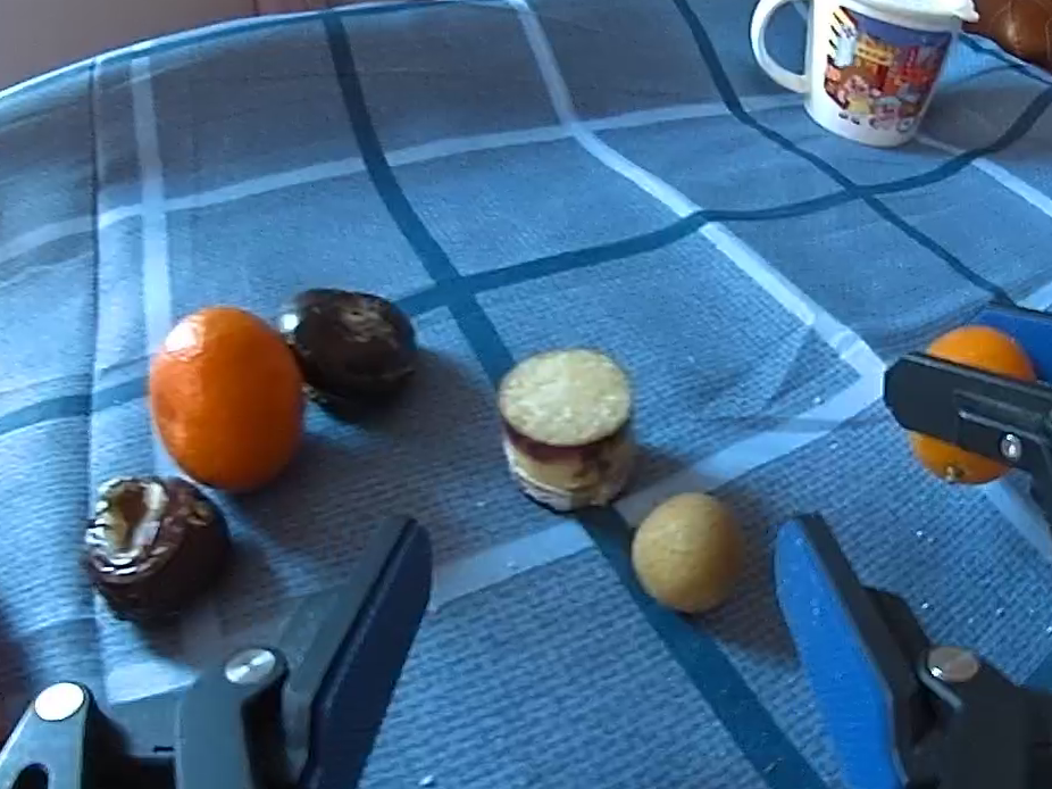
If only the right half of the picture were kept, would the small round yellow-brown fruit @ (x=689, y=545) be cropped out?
no

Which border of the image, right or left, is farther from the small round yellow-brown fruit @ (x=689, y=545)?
left

